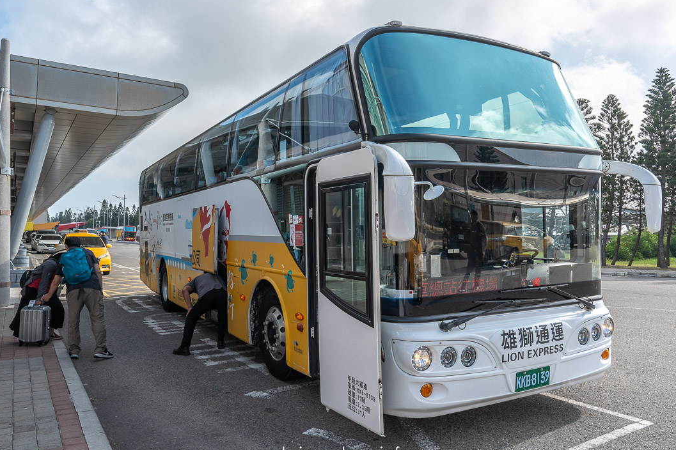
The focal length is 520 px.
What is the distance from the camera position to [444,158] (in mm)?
4201

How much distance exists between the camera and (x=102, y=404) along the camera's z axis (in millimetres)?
5623

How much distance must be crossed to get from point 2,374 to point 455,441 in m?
5.54

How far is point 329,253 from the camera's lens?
4.82 metres

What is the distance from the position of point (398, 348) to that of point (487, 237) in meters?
1.23

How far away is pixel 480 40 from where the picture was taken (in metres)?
5.10

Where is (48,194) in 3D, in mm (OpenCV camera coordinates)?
(-28533, -2999, 51381)

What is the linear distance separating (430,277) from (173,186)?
8307 millimetres

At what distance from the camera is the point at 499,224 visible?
14.5 ft

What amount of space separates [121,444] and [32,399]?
63.6 inches

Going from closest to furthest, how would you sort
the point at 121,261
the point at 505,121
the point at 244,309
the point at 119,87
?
the point at 505,121
the point at 244,309
the point at 119,87
the point at 121,261

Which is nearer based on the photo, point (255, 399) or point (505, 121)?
point (505, 121)

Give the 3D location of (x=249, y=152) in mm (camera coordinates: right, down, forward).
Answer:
(-1215, -1002, 7141)

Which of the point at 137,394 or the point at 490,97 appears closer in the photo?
the point at 490,97

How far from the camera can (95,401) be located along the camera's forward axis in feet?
18.8

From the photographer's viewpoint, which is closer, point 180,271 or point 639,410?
point 639,410

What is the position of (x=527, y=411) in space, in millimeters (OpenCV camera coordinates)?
(1851, 1821, 5028)

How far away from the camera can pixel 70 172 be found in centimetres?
3488

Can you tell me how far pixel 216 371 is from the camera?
684cm

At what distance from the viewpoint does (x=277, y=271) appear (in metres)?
6.09

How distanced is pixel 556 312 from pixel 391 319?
1.60 metres

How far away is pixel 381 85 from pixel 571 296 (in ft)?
8.38

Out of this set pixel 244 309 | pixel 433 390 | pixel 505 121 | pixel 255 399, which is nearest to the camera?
pixel 433 390
